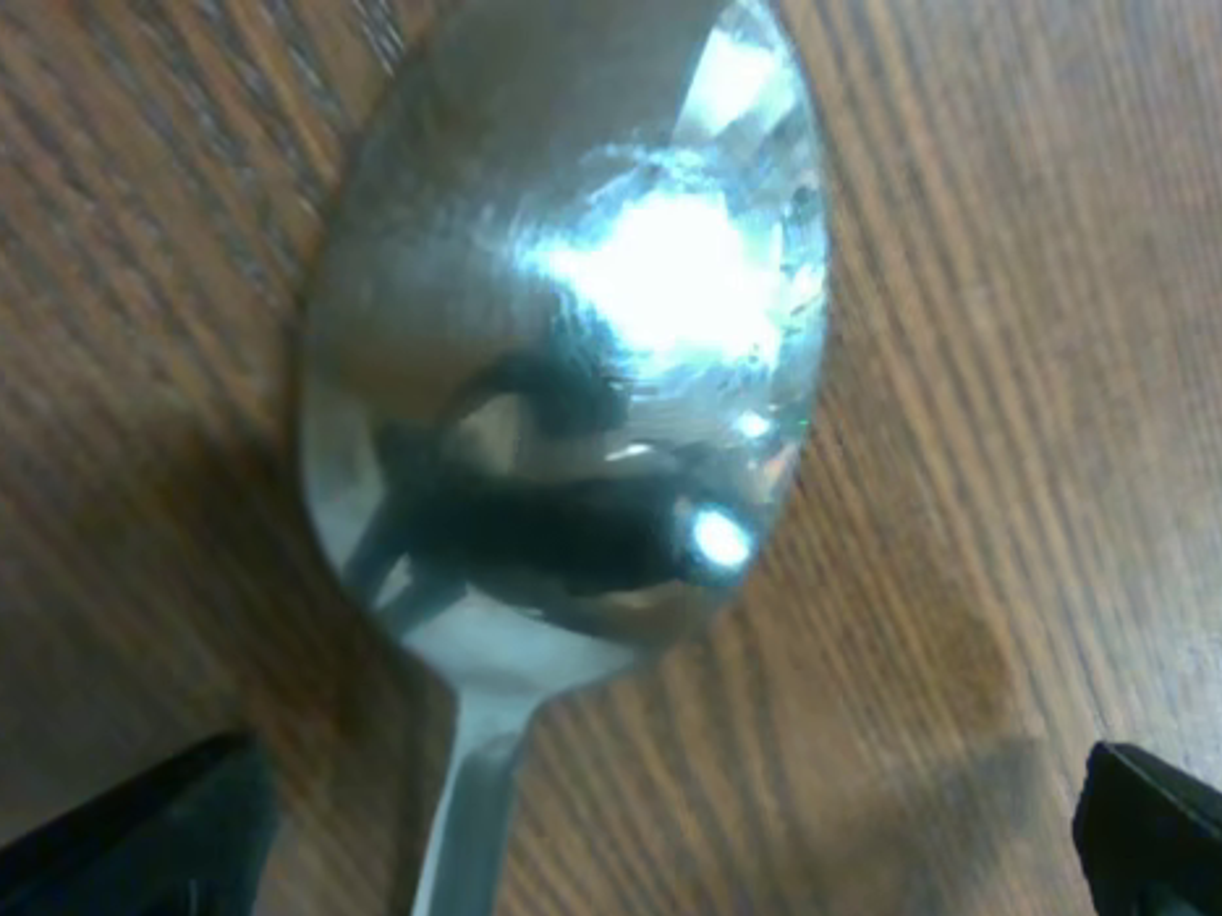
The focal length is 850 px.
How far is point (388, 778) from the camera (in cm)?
9.8
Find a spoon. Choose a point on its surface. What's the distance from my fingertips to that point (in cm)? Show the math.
Where the fingertips would meet: pixel (665, 779), depth ≈ 9.5 cm
Spoon: pixel (566, 297), depth ≈ 7.4 cm
Forward = object depth - fingertip depth = 7.4 - 9.5 = -2.1 cm
Right of the fingertips ≈ -0.9 cm
Down from the fingertips ≈ -5.0 cm
Total distance = sqrt(forward^2 + right^2 + down^2) = sqrt((-2.1)^2 + (-0.9)^2 + (-5.0)^2) = 5.5 cm
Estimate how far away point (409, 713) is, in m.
0.095
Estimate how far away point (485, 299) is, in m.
0.074
